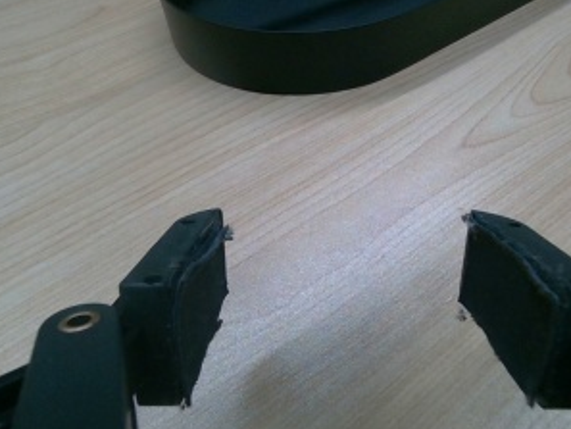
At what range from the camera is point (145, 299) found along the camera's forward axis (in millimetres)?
69

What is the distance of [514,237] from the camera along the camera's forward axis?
8.2 cm

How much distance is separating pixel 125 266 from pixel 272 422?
0.235ft

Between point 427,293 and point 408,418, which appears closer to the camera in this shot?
point 408,418

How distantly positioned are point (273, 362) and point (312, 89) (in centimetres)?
12.4

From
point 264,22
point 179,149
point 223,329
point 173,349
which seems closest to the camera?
point 173,349

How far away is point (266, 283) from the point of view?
136mm

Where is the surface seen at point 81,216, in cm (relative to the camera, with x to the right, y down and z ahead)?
(-7.6, 0.1, 16.0)

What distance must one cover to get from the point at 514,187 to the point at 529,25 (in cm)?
12.1

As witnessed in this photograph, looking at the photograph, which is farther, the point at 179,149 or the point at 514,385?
the point at 179,149

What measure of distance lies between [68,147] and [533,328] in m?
0.185

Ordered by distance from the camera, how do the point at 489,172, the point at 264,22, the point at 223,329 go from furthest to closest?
the point at 264,22, the point at 489,172, the point at 223,329

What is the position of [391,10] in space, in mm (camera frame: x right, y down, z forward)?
(60, -116, 233)

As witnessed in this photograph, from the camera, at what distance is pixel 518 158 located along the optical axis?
160 mm

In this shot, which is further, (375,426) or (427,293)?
(427,293)

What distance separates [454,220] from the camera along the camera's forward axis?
0.477 ft

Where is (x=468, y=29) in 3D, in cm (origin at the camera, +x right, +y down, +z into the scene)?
(9.5, -9.7, 21.3)

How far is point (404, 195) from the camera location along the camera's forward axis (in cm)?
15.4

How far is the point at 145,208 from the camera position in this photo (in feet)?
0.524

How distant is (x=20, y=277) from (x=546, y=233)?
0.593 ft

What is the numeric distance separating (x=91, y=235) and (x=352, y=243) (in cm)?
9.4

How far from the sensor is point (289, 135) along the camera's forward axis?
0.178 m

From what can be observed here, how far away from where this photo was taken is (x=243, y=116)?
0.620 feet
